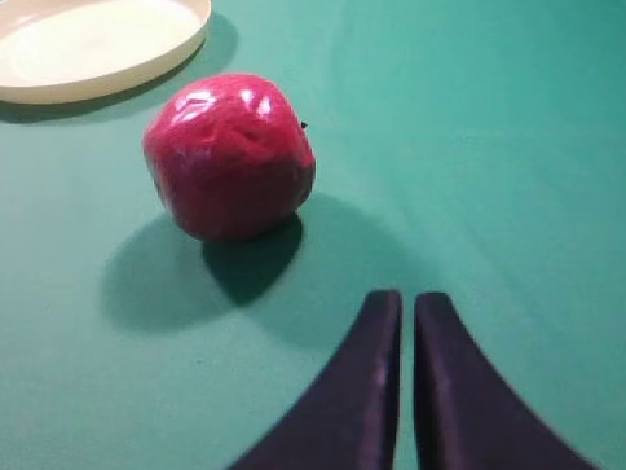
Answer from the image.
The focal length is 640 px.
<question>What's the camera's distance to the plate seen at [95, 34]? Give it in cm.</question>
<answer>50.7</answer>
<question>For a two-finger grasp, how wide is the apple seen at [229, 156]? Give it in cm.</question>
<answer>7.1</answer>
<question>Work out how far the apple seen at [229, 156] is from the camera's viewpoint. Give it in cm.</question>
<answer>27.5</answer>
